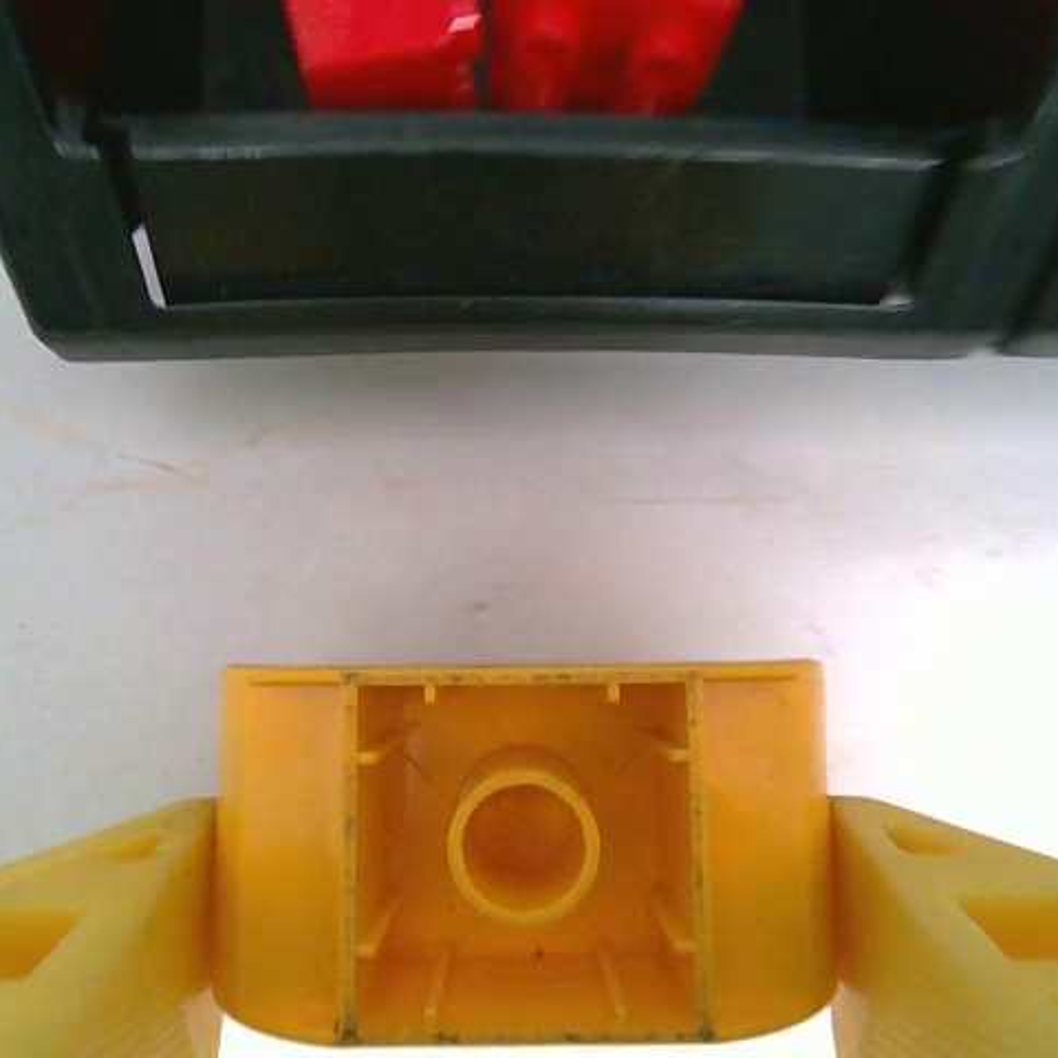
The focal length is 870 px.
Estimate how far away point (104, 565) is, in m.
0.13
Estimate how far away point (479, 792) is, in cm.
8.5
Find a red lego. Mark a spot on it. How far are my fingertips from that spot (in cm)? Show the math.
Where the fingertips would meet: pixel (524, 850), depth: about 9.4 cm
Red lego: pixel (620, 56), depth: about 11.4 cm
Ahead = object depth - fingertip depth = 11.4 - 9.4 = 2.0 cm
Right of the fingertips: about 1.3 cm
Down from the fingertips: about -9.7 cm
Straight-line distance = sqrt(ahead^2 + right^2 + down^2) = sqrt(2.0^2 + 1.3^2 + (-9.7)^2) = 10.0 cm
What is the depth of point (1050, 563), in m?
0.14
